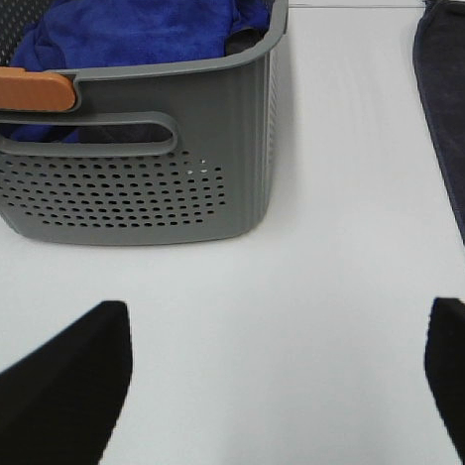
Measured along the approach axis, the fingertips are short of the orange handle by 7.2 in.
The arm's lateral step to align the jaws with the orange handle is 5.7 in left.
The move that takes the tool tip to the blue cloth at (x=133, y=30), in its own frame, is 5.1 in left, 2.4 in up and 15.2 in forward.
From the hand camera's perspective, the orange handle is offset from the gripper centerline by 1.4 in up.
